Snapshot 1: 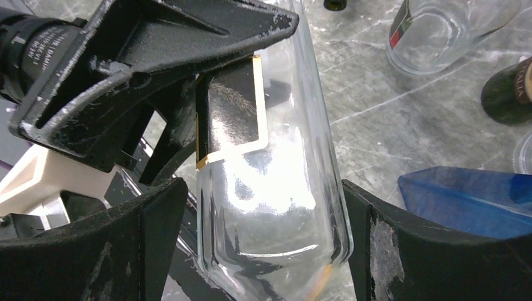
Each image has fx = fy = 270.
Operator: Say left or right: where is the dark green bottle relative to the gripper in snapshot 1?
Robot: Right
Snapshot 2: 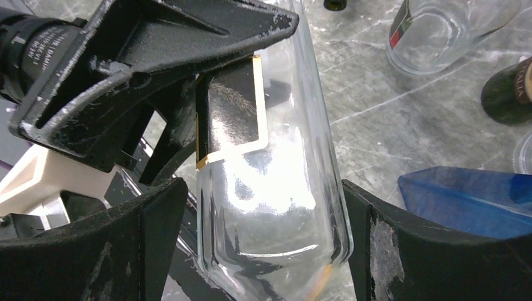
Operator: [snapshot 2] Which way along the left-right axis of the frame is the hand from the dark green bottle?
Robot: Left
